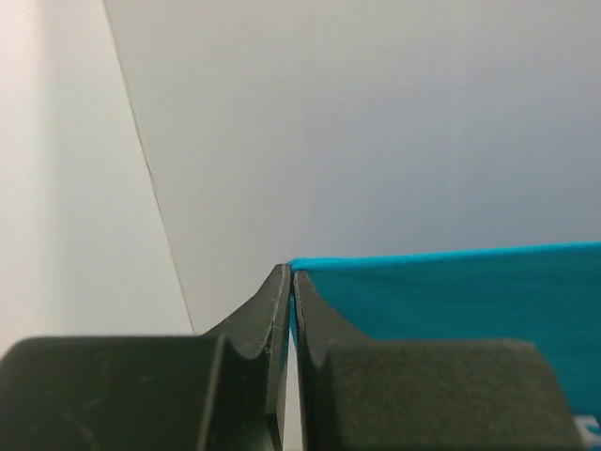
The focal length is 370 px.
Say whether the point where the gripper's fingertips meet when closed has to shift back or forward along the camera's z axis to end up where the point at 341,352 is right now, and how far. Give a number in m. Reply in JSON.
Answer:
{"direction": "back", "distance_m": 0.117}

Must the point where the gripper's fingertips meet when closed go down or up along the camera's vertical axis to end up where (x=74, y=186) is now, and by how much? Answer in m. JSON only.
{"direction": "up", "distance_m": 0.053}

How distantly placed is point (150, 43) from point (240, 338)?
0.417 meters

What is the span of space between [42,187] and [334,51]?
0.315 m

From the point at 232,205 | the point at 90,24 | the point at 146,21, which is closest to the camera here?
the point at 90,24

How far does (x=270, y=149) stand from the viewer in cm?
44.4

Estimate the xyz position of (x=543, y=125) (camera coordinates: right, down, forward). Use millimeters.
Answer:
(297, -123, 433)

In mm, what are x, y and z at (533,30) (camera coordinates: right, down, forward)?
(261, -215, 394)

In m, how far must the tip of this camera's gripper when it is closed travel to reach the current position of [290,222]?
0.330

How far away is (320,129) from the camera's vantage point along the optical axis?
436mm

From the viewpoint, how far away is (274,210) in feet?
1.551

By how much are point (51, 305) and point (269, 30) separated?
13.21 inches

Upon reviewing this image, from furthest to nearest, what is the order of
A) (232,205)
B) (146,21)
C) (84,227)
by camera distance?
(232,205) → (146,21) → (84,227)

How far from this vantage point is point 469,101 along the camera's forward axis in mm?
426

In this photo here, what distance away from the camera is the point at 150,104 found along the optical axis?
0.419m

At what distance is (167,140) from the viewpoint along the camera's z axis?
0.434 meters

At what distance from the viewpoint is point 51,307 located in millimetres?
265

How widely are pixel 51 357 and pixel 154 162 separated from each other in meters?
0.444

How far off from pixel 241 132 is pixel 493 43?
0.297 meters

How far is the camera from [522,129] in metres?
0.436

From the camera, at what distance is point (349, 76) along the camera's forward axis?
1.362ft

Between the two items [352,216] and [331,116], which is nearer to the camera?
[331,116]

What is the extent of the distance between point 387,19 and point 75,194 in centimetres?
35.5

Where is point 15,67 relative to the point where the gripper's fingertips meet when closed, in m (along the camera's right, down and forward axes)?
(-0.196, -0.133, 0.109)

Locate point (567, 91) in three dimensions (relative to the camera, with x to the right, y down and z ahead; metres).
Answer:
(0.314, -0.157, 0.416)

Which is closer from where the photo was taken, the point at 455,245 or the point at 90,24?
the point at 90,24

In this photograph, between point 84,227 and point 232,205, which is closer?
point 84,227
